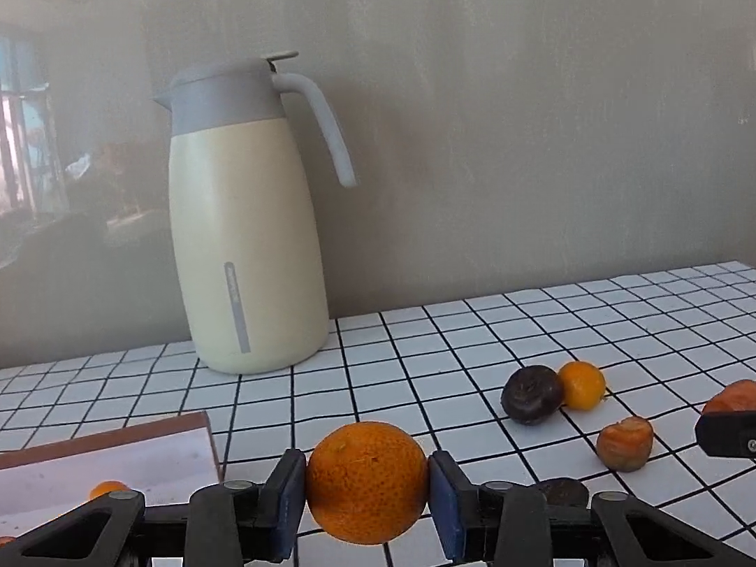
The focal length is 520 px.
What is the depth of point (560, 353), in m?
0.44
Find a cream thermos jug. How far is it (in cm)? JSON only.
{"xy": [242, 212], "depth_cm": 41.0}
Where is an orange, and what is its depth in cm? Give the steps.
Position in the image: (366, 473)
Opposite edges: (366, 421), (366, 544)
Apparent size = 544 − 421 = 123 px
Real size ≈ 3.4 cm
Distance = focal length × real size / apparent size = 520 × 3.4 / 123 = 14.4 cm
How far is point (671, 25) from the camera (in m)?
0.51
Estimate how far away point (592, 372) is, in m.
0.34
